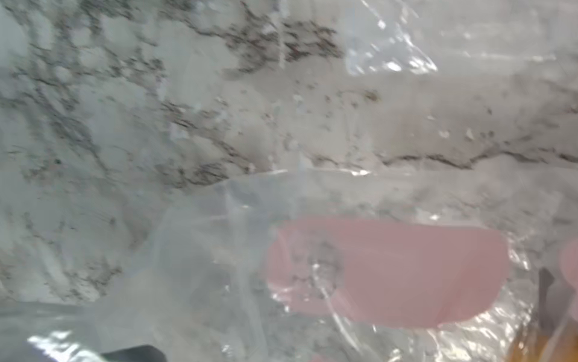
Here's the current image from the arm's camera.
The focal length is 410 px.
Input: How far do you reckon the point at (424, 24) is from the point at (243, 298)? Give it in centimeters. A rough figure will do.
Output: 16
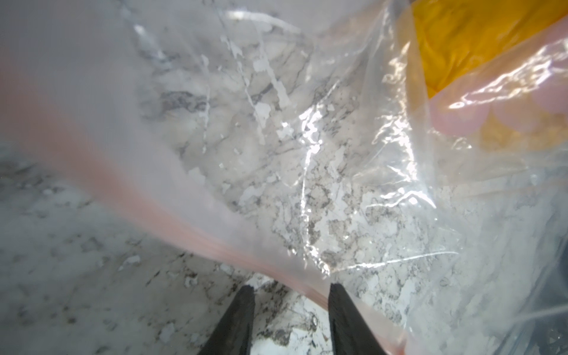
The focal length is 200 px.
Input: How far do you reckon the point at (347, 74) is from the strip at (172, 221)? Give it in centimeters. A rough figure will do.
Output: 12
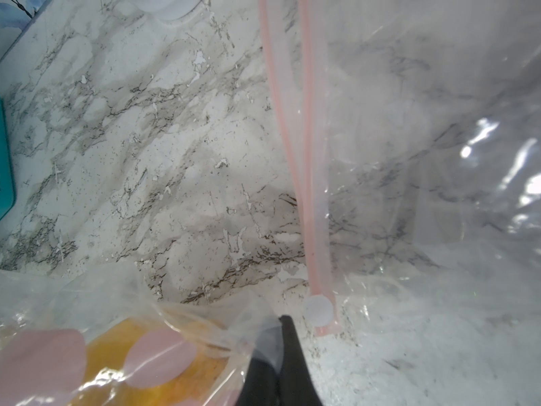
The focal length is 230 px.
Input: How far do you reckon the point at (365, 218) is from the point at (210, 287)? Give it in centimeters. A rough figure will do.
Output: 13
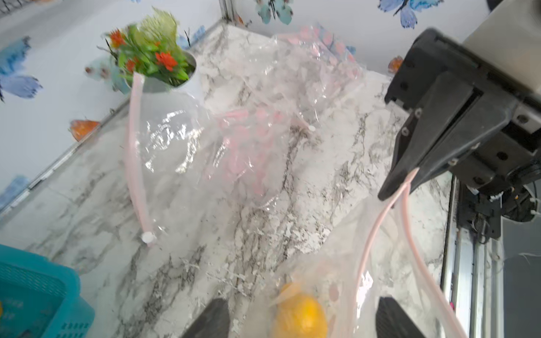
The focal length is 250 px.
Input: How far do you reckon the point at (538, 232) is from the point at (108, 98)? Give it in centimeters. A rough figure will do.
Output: 91
